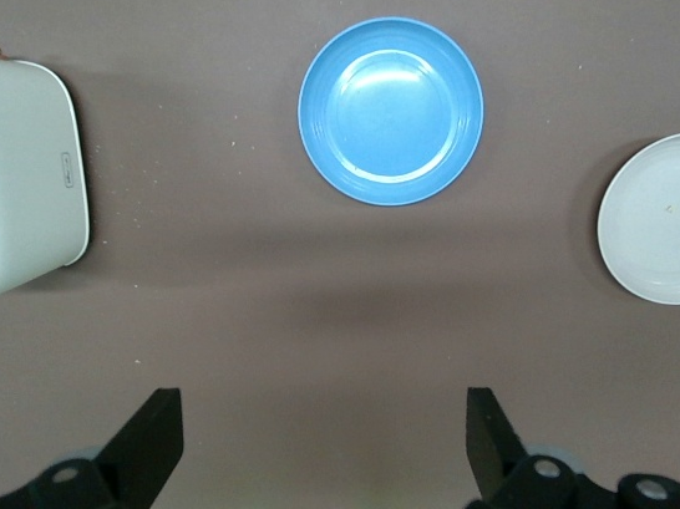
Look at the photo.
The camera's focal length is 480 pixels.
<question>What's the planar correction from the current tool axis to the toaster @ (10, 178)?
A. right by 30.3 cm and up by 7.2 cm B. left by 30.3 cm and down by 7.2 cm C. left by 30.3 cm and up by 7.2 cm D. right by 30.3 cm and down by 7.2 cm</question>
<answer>C</answer>
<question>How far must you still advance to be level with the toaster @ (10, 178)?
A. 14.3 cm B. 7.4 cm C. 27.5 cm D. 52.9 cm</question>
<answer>C</answer>
